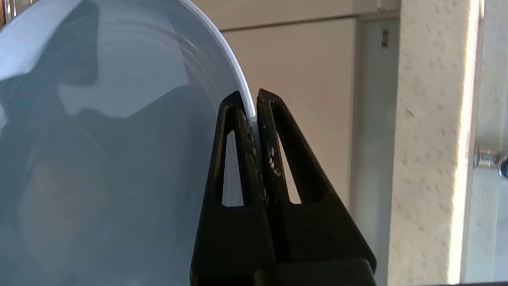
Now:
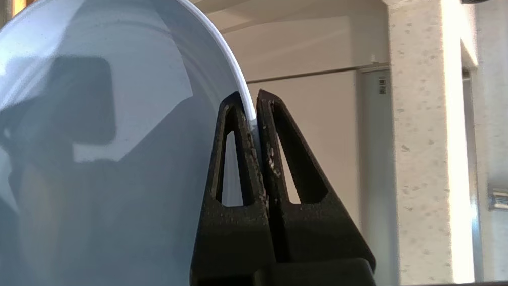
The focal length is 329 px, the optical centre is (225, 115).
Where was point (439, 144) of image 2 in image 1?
[451, 110]
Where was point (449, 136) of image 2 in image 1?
[463, 100]
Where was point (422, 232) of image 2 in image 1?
[419, 207]
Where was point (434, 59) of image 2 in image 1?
[456, 6]
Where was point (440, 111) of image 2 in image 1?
[456, 71]
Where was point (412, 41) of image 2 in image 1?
out of view
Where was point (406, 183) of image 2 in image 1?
[406, 153]
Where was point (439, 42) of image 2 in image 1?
out of view
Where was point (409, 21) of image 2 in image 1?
out of view
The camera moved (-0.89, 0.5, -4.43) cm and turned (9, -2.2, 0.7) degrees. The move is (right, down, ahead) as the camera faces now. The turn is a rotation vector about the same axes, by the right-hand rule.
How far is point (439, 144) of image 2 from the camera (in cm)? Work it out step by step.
In image 1: (451, 110)
Lens distortion: small
With the camera's turn undone = (451, 110) rotated by (-9, 2.2, -0.7) degrees = (473, 160)
Shift in x = 473 - 439 = 34 px
Pixels from centre = 473 - 225 = 248 px
Depth = (focal length · move right - pixels from centre · move ahead) / shift = (329 · (-0.89) - 248 · (-4.43)) / 34 = (-292.81 - (-1098.64)) / 34 = 805.83 / 34 = 23.7 cm
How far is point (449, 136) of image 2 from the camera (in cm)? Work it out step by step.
In image 1: (463, 100)
Lens distortion: small
With the camera's turn undone = (463, 100) rotated by (-9, 2.2, -0.7) degrees = (484, 149)
Shift in x = 484 - 449 = 35 px
Pixels from centre = 484 - 225 = 259 px
Depth = (focal length · move right - pixels from centre · move ahead) / shift = (329 · (-0.89) - 259 · (-4.43)) / 35 = (-292.81 - (-1147.37)) / 35 = 854.56 / 35 = 24.4 cm
